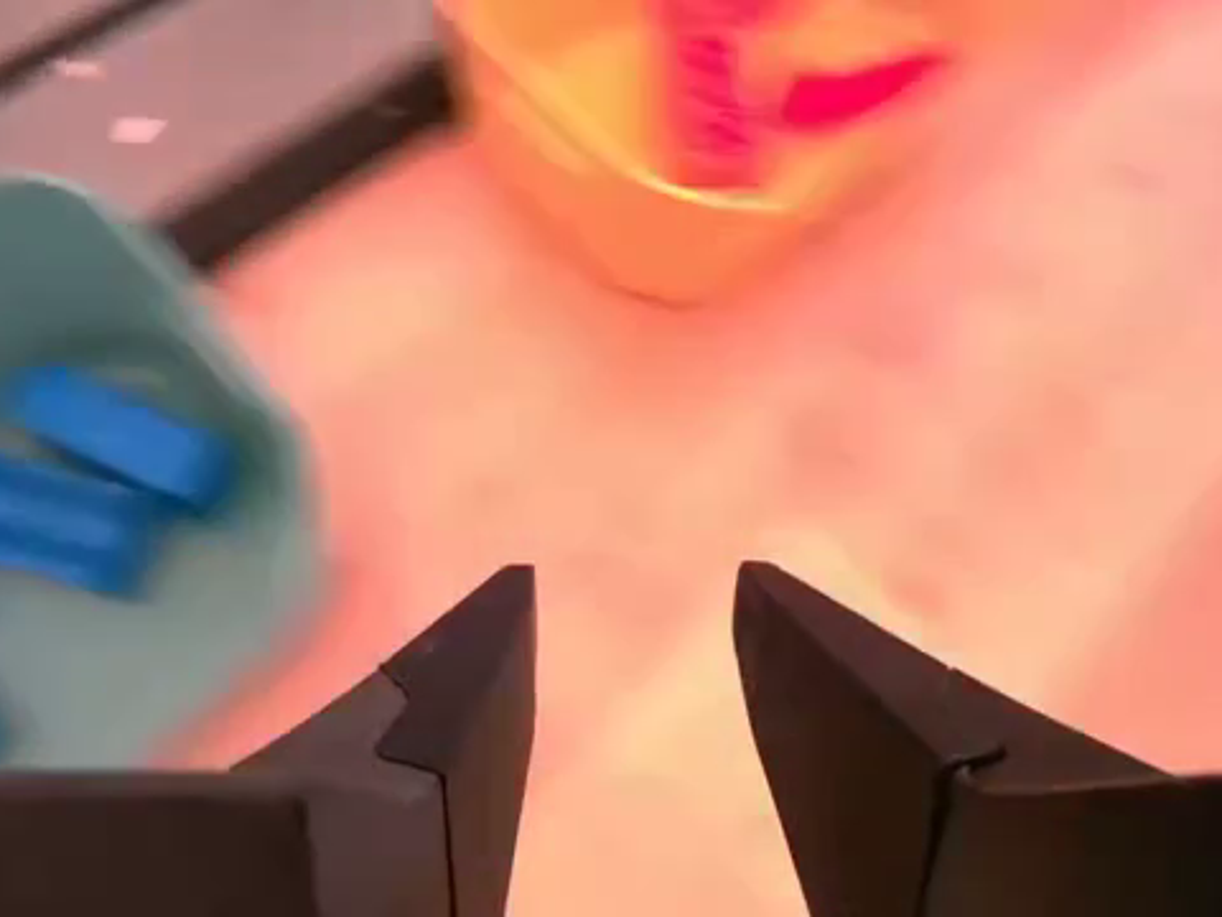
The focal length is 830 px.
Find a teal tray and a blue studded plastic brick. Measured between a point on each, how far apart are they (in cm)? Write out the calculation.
Teal tray: at (8, 281), depth ~ 22.6 cm
Blue studded plastic brick: at (72, 408), depth ~ 24.7 cm
Gap across the image ~ 3.4 cm
Depth gap = 24.7 - 22.6 = 2.1 cm
Straight-line distance = sqrt(gap across the image**2 + depth gap**2) = sqrt(3.4**2 + 2.1**2) = 4.0 cm
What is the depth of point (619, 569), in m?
0.263
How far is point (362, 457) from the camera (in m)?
0.269
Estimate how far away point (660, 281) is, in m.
0.287
